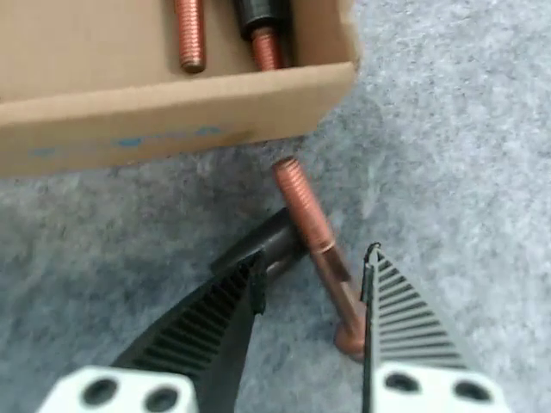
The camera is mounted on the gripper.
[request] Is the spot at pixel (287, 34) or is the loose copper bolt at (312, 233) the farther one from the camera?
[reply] The spot at pixel (287, 34)
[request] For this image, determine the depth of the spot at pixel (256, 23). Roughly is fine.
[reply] 0.13 m
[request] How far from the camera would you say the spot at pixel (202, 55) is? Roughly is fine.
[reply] 0.13 m
